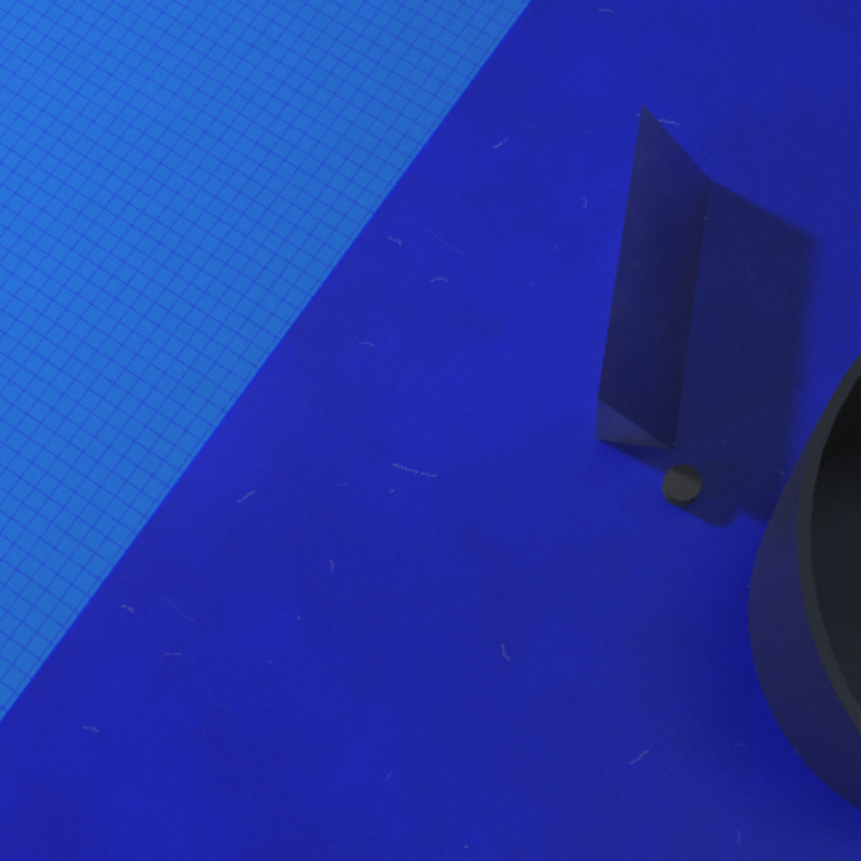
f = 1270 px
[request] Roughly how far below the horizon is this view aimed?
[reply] 73 deg
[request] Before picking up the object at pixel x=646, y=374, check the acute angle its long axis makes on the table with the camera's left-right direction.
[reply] 80 deg
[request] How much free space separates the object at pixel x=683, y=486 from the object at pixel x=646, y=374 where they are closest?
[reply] 1.0 cm
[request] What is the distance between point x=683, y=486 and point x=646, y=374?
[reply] 5.3 cm
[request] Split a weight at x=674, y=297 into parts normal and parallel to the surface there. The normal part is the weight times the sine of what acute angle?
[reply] 30 deg
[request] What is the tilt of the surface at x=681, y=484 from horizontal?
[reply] 0 deg
